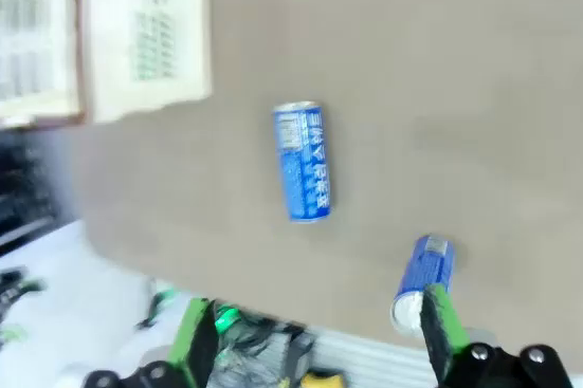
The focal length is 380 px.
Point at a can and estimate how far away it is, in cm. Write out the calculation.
Position in the image: (298, 121)
Edge pixels: (296, 103), (309, 221)
Apparent size = √((309 - 296)² + (221 - 103)²) = 119 px
True size ≈ 13.6 cm
Depth = focal length × true size / apparent size = 380 × 13.6 / 119 = 43.4 cm
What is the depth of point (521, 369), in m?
0.088
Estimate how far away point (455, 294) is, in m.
0.458
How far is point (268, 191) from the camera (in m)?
0.506
